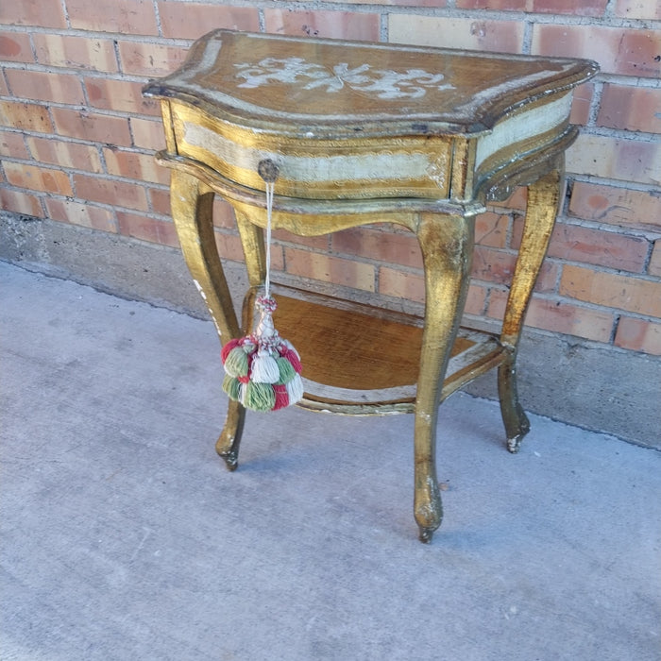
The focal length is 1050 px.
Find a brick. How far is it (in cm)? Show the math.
Location: (456, 32)
Edges: (388, 27), (522, 38)
Span in the image = √((522 - 388)² + (38 - 27)²) = 134 px
Real span ≈ 18.6 cm
Distance from the camera = focal length · real span / span in the image = 1050 · 18.6 / 134 = 145.7 cm
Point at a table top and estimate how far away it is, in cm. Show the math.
Location: (361, 83)
Edges: (153, 83), (591, 76)
Span in the image = √((591 - 153)² + (83 - 76)²) = 438 px
Real span ≈ 51.5 cm
Distance from the camera = focal length · real span / span in the image = 1050 · 51.5 / 438 = 123.5 cm
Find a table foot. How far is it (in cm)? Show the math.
Location: (511, 406)
Edges: (511, 355), (517, 451)
Span in the image = √((517 - 511)² + (451 - 355)²) = 96 px
Real span ≈ 14.5 cm
Distance from the camera = focal length · real span / span in the image = 1050 · 14.5 / 96 = 158.6 cm
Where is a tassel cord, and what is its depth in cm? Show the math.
Location: (268, 236)
Edges: (267, 297), (269, 181)
Span in the image = √((269 - 267)² + (297 - 181)²) = 116 px
Real span ≈ 13.0 cm
Distance from the camera = focal length · real span / span in the image = 1050 · 13.0 / 116 = 117.7 cm
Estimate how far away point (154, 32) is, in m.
1.716
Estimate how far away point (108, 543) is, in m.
1.455
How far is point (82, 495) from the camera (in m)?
1.539
